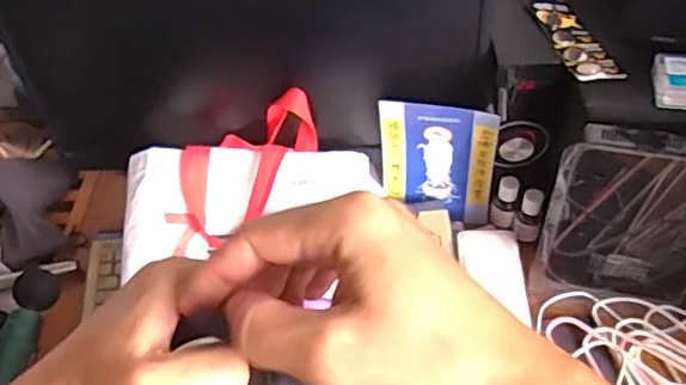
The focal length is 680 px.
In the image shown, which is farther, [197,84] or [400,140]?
[197,84]

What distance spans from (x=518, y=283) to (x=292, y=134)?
330 mm

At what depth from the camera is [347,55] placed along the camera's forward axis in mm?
915

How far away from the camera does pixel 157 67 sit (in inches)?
37.84

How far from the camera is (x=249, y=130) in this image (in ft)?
2.824

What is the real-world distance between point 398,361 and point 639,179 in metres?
0.817

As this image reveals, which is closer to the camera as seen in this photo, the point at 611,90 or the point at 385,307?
the point at 385,307

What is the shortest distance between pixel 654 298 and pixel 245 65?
0.602 m

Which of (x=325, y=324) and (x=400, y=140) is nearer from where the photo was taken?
(x=325, y=324)

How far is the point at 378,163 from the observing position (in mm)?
881

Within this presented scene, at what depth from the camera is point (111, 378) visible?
0.254m

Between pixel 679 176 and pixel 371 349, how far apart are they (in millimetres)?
838

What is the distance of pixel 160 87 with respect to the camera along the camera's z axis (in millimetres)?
968

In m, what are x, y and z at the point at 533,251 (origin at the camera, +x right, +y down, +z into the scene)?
(0.244, 0.076, 0.865)

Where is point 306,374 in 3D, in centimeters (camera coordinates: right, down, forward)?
(-1.2, 6.1, 22.6)

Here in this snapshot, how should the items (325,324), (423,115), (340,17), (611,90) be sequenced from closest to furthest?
(325,324) → (611,90) → (423,115) → (340,17)

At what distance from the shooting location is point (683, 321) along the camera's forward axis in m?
0.791

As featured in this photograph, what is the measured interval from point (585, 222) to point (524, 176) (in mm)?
131

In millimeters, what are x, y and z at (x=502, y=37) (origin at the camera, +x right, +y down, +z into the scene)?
(175, -169, 740)

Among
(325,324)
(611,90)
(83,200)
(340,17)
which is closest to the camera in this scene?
(325,324)

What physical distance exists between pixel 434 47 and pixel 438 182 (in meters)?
0.174

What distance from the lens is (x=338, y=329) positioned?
0.226m

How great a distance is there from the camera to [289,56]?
92.4 centimetres
